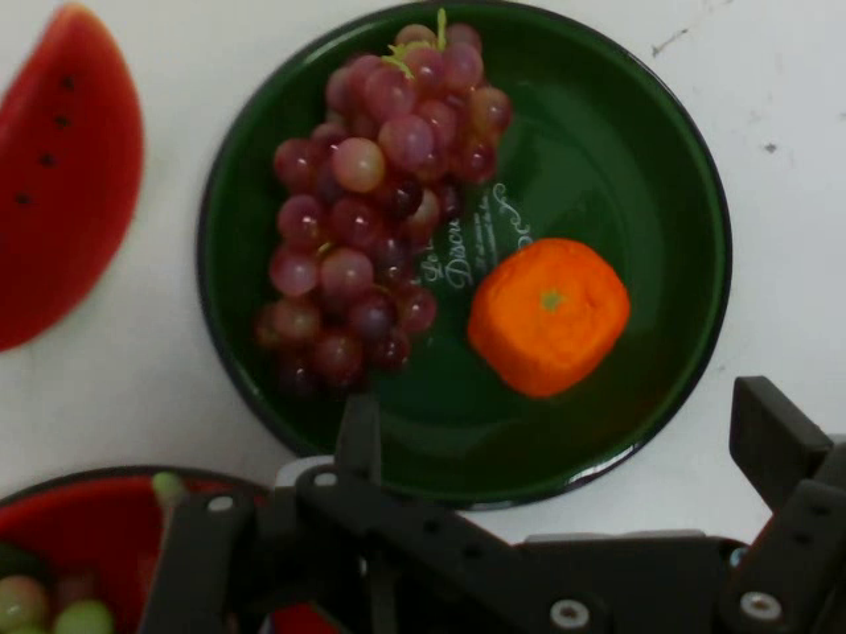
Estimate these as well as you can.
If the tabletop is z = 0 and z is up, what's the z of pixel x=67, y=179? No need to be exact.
about 5 centimeters
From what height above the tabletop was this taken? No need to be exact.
about 35 centimeters
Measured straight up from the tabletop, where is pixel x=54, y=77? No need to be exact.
about 7 centimeters
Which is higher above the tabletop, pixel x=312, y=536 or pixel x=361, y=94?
pixel x=312, y=536
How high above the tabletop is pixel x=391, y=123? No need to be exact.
about 7 centimeters
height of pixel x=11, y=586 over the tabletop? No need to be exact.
about 5 centimeters
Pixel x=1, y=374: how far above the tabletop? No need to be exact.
about 0 centimeters
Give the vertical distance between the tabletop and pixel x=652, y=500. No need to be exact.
about 0 centimeters
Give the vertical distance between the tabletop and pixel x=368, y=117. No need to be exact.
about 5 centimeters
